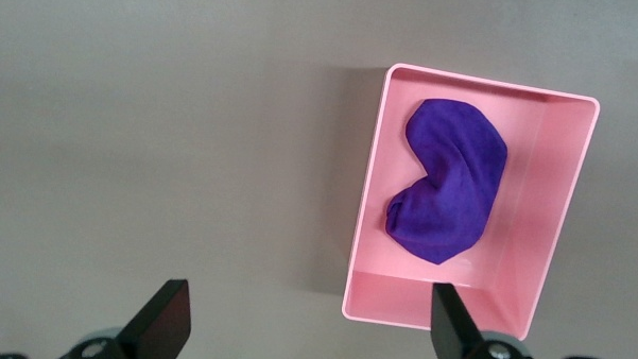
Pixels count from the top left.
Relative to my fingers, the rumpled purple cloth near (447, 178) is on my right.
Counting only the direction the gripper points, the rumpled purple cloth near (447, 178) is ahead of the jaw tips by thirty-seven centimetres.
